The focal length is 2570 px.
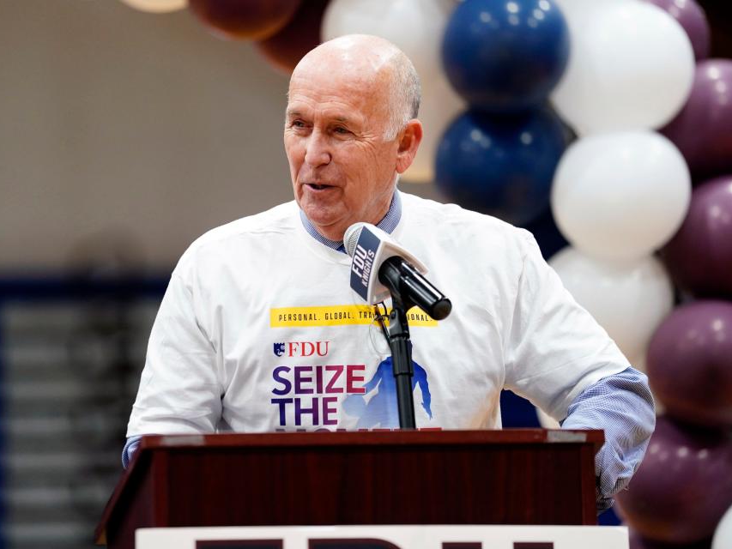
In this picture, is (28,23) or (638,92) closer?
(638,92)

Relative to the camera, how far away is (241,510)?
2.98 meters

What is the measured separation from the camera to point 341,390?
4176 mm

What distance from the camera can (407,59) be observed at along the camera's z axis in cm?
442

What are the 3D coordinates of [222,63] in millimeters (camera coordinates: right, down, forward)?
(-603, -891, 10801)

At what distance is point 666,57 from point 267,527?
3806 millimetres

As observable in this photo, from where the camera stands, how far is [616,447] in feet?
12.7

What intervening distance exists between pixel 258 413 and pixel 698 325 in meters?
2.52

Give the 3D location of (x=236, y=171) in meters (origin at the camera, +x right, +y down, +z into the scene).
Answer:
(-0.54, -0.43, 10.78)

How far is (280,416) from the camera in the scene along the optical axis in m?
4.17

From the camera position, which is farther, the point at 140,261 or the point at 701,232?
the point at 140,261

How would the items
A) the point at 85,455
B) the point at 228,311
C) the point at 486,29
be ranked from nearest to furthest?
the point at 228,311
the point at 486,29
the point at 85,455

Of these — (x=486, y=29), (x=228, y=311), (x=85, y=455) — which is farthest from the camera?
(x=85, y=455)

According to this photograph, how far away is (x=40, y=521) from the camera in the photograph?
1034 cm

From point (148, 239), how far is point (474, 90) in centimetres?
435

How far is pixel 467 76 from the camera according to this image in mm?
6455

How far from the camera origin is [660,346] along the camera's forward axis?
260 inches

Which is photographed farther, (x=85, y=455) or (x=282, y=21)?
(x=85, y=455)

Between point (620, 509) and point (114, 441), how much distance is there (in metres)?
3.70

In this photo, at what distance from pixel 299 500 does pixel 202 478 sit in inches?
4.6

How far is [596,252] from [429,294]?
3399mm

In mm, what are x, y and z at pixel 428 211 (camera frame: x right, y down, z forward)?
(112, -113, 4599)

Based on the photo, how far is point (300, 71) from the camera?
166 inches
